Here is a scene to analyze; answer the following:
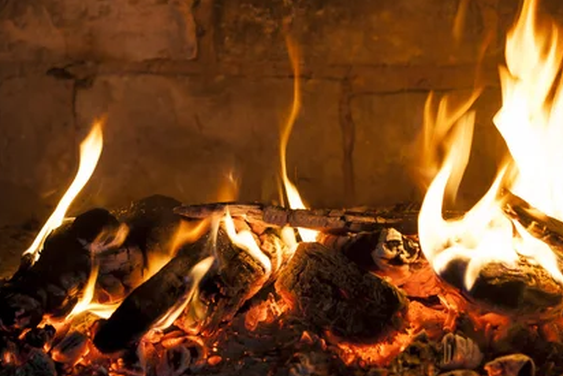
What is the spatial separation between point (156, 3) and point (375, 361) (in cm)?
187

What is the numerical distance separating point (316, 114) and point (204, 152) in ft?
1.77

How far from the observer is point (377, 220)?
2888 millimetres

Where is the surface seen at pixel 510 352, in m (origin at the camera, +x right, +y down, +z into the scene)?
(0.73, 0.52, 2.47)

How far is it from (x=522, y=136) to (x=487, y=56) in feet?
1.54

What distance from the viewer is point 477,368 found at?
2.40 metres

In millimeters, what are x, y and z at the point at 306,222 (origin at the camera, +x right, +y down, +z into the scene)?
(93, 125, 2901)

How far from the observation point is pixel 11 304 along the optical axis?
264 centimetres

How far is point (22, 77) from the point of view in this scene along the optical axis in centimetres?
360

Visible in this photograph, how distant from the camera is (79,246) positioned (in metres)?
2.88

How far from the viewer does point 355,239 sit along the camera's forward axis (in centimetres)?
281

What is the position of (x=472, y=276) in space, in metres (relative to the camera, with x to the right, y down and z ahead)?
(0.63, 0.29, 2.58)

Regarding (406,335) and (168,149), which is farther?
(168,149)

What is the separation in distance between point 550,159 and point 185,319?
5.18ft

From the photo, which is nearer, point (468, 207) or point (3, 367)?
point (3, 367)

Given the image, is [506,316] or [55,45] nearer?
[506,316]

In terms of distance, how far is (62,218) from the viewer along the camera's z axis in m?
3.24

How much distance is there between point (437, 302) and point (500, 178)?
0.53m

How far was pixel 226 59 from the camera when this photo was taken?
3496 millimetres

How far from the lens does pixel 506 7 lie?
11.0ft

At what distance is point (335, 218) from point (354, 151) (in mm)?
712
